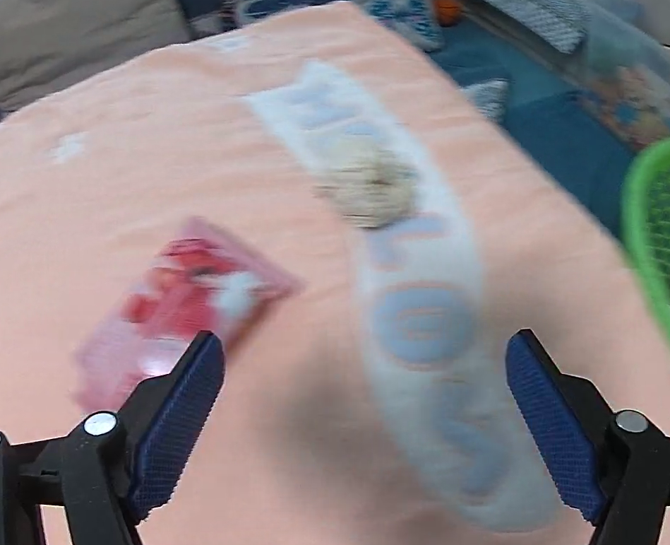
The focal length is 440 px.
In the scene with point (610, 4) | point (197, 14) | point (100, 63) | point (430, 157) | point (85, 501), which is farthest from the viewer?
point (197, 14)

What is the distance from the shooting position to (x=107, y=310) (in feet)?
0.806

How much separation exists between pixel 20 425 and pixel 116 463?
215 mm

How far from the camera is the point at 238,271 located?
225 mm

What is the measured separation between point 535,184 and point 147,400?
0.270 m

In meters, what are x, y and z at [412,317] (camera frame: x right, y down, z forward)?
(0.041, 0.024, 0.229)

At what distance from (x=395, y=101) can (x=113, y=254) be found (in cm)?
24.8

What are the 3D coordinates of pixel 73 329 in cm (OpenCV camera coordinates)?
(-16.6, 4.1, 23.9)

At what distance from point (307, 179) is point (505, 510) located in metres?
0.234

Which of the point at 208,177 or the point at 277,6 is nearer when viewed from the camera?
the point at 208,177

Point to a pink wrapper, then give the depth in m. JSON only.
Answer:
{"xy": [194, 307], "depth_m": 0.209}

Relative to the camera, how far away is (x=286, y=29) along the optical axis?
0.427 metres

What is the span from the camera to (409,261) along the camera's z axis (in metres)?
0.249

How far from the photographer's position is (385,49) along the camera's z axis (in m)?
0.386

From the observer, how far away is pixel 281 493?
18.2cm

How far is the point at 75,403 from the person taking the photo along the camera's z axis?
21.2 cm

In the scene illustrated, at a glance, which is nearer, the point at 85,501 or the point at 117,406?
the point at 85,501

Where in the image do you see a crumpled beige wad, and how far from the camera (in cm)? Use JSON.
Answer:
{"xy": [371, 186], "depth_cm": 23.1}

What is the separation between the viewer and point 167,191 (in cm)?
29.9
